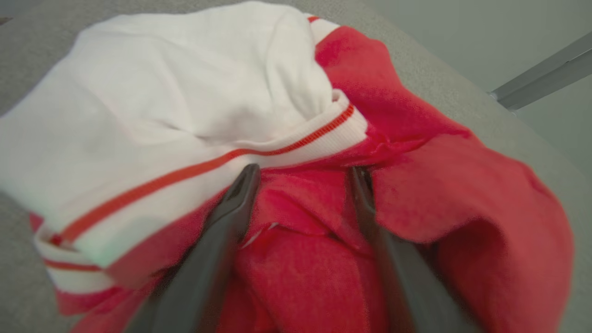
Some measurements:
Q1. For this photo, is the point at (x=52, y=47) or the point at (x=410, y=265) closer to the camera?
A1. the point at (x=410, y=265)

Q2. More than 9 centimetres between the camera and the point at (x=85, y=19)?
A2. yes

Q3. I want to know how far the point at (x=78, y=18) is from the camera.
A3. approximately 12.0 centimetres

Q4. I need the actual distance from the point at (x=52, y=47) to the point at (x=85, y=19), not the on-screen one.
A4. approximately 2.6 centimetres

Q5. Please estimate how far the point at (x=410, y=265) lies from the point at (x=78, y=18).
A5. approximately 19.8 centimetres

